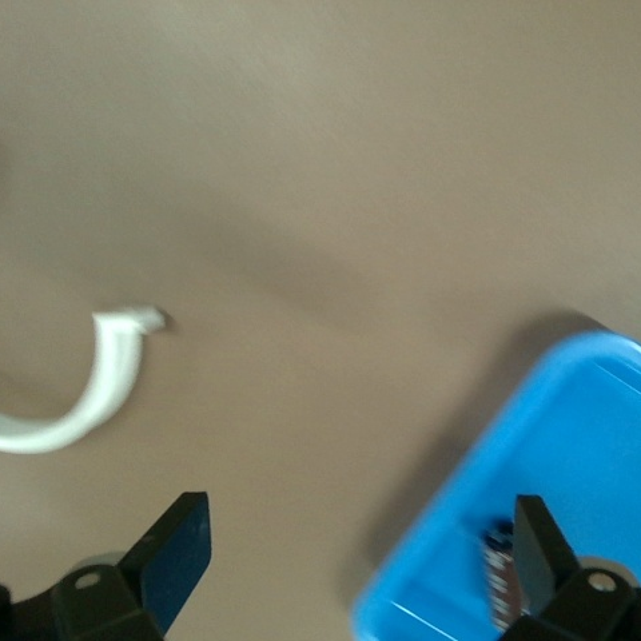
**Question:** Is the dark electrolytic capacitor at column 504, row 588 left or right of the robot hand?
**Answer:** right

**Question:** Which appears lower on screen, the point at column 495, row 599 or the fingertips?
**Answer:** the point at column 495, row 599

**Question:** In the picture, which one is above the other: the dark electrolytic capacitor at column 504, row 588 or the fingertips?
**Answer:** the fingertips

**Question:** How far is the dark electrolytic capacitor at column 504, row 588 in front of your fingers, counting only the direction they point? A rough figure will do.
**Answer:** approx. 0.14 m

